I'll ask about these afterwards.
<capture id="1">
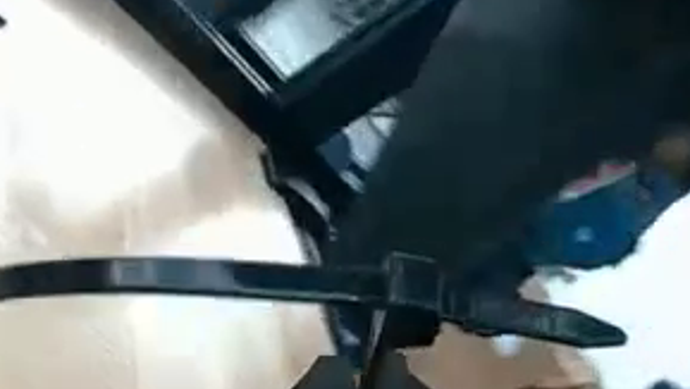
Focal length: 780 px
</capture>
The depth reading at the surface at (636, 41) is 117mm.
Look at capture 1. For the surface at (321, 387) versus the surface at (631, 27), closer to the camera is the surface at (321, 387).
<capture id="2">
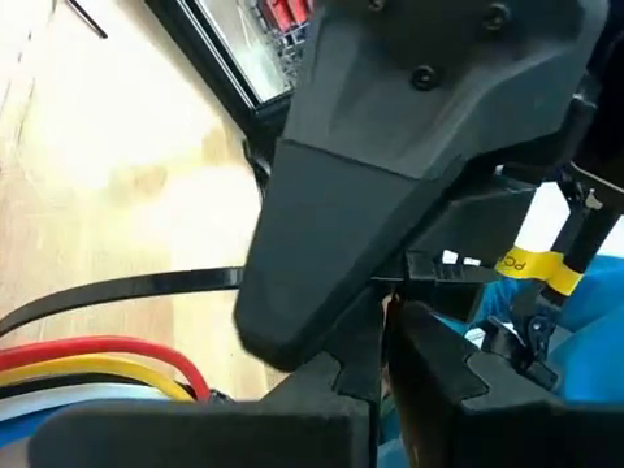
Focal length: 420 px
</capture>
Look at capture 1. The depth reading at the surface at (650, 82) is 113mm.
